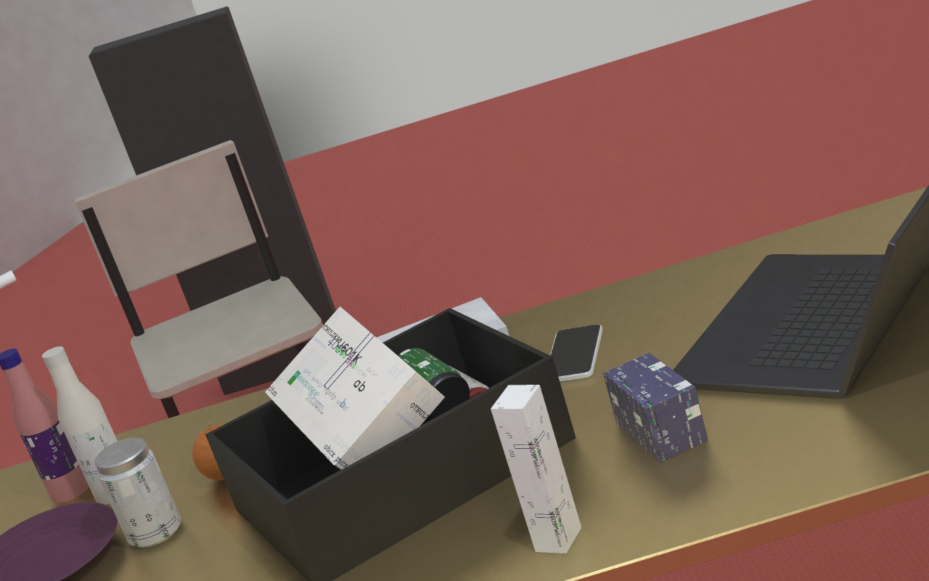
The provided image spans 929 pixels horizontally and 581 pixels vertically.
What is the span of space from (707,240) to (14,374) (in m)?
2.72

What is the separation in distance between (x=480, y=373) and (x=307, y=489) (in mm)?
405

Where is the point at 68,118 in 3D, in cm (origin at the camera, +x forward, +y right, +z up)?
(629.6, -180.2, 78.1)

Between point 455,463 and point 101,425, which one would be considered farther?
point 101,425

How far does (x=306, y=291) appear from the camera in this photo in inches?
161.92

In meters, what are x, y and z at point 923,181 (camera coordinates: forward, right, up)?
(4.198, 1.393, 0.329)

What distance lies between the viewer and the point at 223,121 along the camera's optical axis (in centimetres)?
389.2

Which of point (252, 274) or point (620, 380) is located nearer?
point (620, 380)

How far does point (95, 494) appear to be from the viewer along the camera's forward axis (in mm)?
1943

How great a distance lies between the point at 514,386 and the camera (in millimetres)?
1508

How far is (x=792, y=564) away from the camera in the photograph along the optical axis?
9.038 feet

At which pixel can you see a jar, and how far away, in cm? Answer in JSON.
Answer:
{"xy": [137, 492], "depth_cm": 176.7}

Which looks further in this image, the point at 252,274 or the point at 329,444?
the point at 252,274

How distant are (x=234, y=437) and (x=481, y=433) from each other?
33.9 centimetres

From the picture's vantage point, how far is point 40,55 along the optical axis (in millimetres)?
6165

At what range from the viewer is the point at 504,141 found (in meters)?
5.67

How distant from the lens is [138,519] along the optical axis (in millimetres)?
1780

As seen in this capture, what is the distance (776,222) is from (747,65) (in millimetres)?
1635
